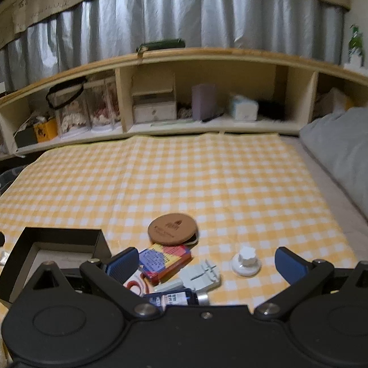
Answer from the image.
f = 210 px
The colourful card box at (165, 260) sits 34.0 centimetres from the camera.
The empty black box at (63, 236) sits 33.1 centimetres from the camera.
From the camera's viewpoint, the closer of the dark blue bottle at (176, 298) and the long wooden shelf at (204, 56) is the dark blue bottle.
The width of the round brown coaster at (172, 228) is 9.9 centimetres.
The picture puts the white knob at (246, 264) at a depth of 33.1 centimetres.
